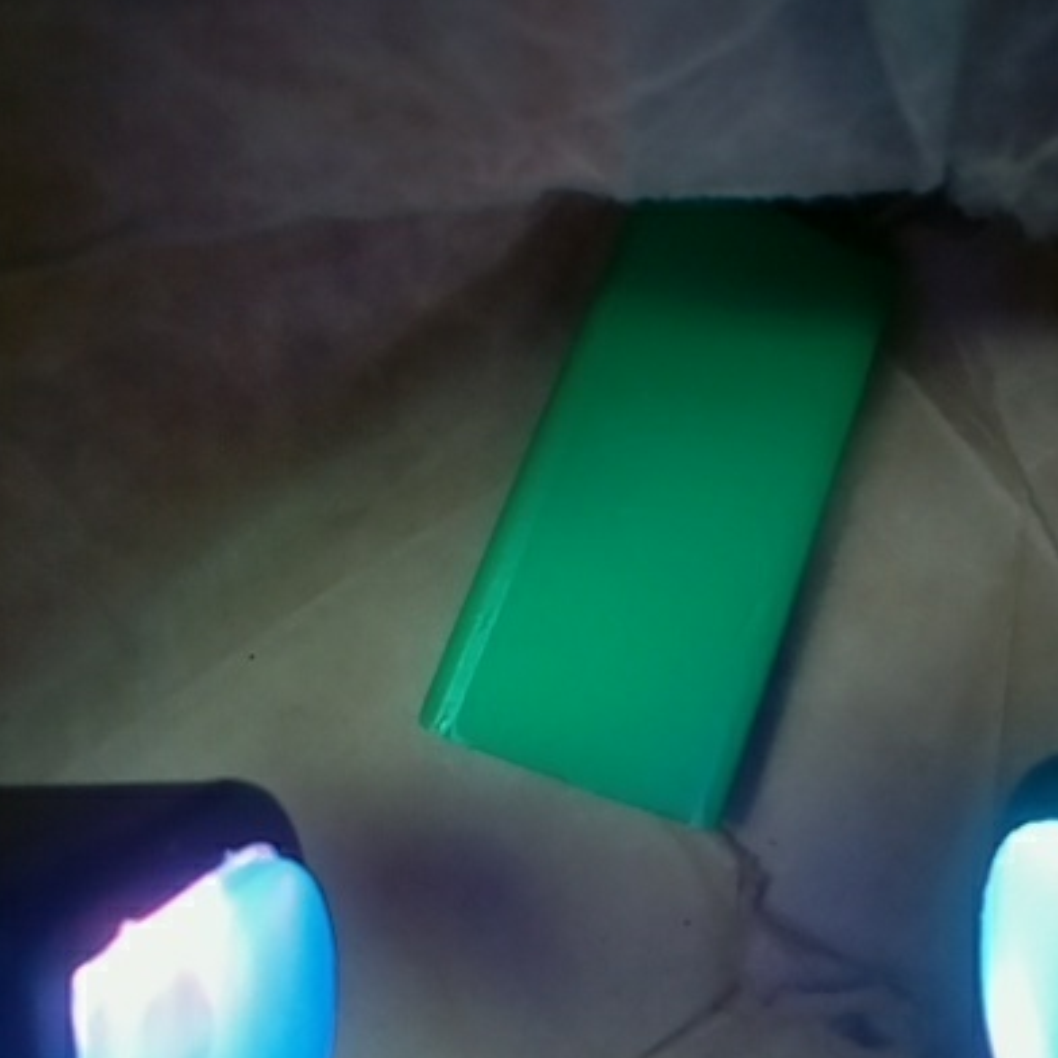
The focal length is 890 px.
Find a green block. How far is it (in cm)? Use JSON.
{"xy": [605, 665], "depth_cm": 8.6}
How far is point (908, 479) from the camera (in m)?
0.103
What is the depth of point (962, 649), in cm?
9.9
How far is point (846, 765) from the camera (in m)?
0.097
